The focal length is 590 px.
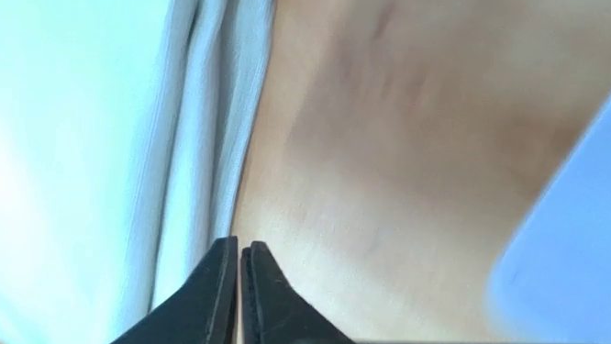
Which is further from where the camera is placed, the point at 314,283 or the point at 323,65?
the point at 314,283

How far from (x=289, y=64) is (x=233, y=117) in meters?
0.028

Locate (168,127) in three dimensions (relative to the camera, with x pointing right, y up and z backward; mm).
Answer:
(-47, 15, -198)

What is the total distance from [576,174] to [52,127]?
0.634 feet

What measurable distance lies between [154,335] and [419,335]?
4.39 inches

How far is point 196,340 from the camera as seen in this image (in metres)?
0.081

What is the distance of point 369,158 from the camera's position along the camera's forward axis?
16.7cm

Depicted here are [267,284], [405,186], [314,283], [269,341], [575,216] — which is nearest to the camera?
[269,341]

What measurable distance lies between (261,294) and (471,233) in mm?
76

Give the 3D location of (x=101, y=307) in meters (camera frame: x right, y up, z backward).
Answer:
(-0.094, -0.063, -0.263)

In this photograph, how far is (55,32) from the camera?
0.213m

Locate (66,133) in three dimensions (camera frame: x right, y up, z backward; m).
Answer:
(-0.097, 0.016, -0.232)

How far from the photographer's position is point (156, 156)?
0.673 ft

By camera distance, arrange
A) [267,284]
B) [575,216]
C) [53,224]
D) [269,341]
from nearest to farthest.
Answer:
1. [269,341]
2. [267,284]
3. [575,216]
4. [53,224]

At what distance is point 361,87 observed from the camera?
16.2 cm

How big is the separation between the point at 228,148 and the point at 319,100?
0.039m

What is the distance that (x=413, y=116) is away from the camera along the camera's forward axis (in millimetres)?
157

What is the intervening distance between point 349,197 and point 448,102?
4.1 centimetres

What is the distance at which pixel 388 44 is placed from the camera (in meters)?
0.154

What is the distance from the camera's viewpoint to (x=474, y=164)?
15.2cm

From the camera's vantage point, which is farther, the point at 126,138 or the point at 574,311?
the point at 126,138

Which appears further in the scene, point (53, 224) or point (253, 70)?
point (53, 224)

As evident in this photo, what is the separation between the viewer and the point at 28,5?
0.712ft
